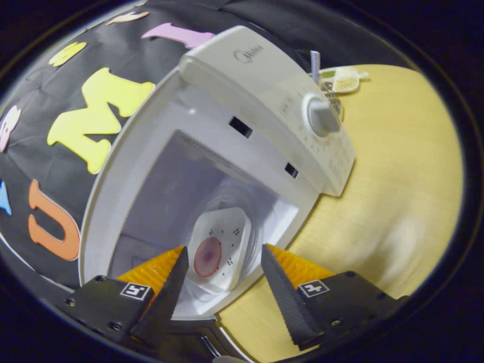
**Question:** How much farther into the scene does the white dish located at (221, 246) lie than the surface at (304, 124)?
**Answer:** 10.2 centimeters.

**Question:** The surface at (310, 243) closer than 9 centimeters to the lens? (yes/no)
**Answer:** no

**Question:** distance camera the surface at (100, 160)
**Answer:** Depth: 34.4 centimeters.

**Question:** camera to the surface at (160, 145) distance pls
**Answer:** The surface at (160, 145) sits about 9.4 centimeters away.

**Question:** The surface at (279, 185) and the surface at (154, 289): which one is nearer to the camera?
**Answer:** The surface at (154, 289), by the look of it.

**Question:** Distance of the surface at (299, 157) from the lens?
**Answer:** 15.1 centimeters.

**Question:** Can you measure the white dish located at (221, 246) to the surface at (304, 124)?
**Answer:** Roughly 21.1 centimeters.

